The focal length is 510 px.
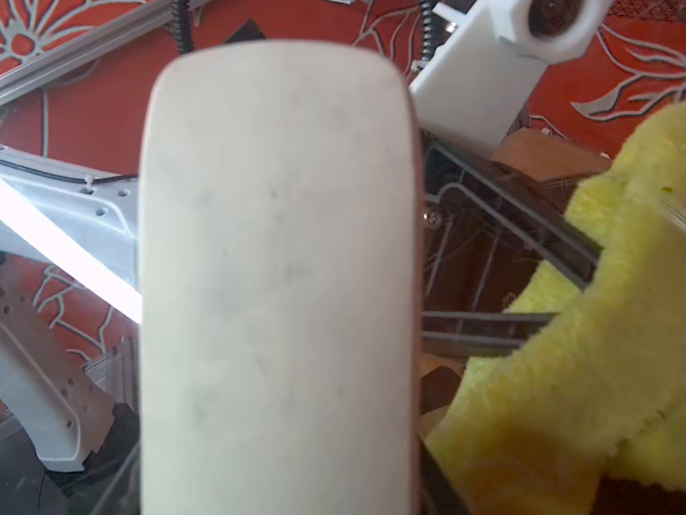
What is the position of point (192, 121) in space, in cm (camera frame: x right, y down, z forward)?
(-2.1, -1.8, 6.6)

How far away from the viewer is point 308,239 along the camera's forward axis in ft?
0.23

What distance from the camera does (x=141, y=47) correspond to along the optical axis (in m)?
0.64

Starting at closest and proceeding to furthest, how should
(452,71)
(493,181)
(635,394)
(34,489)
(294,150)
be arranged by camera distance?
(294,150) < (635,394) < (493,181) < (452,71) < (34,489)

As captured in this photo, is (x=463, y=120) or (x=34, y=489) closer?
(x=463, y=120)

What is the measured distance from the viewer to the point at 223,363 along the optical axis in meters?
0.07

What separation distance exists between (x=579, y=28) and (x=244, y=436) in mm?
186

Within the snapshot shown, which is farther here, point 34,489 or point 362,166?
point 34,489

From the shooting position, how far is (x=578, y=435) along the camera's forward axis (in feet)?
0.36

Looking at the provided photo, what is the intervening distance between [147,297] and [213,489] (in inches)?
0.99

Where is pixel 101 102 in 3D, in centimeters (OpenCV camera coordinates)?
(-33.7, -20.0, 64.6)

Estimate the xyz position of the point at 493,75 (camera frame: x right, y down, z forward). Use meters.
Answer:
(0.056, -0.065, 0.191)

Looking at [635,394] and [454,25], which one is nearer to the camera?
[635,394]

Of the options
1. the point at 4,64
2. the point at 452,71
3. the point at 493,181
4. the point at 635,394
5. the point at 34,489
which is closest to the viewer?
the point at 635,394

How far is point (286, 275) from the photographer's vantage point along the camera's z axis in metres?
0.07

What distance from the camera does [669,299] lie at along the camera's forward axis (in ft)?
0.36

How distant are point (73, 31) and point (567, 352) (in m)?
0.69

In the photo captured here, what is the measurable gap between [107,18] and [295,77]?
67.7cm

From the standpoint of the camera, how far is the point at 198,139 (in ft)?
0.22

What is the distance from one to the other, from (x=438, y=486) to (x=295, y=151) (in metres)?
0.06

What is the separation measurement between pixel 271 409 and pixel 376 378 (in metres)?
0.01

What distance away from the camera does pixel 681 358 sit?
4.29 inches

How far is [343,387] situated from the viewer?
7.1 cm
